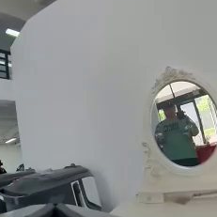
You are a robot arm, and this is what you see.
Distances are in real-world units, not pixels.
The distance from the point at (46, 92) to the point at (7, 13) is 3.25 m.
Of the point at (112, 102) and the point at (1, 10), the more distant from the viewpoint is the point at (1, 10).
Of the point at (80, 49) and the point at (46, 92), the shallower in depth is the point at (80, 49).
